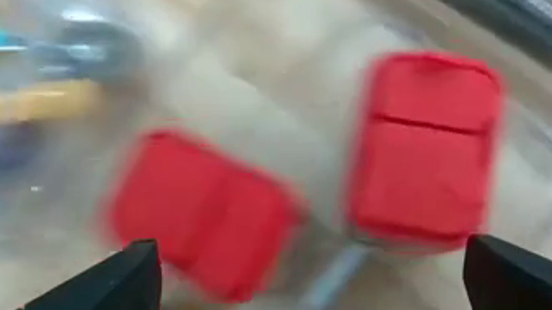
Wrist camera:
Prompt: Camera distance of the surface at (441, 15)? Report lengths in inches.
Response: 10.6 inches

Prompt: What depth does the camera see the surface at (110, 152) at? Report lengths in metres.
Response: 0.284 metres

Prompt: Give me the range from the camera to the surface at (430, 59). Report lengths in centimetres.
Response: 18.2 centimetres

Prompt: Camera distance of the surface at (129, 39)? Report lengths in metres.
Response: 0.295 metres

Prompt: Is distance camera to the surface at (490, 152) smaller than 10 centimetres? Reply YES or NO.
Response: NO

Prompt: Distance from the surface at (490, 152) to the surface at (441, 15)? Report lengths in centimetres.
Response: 11.9 centimetres

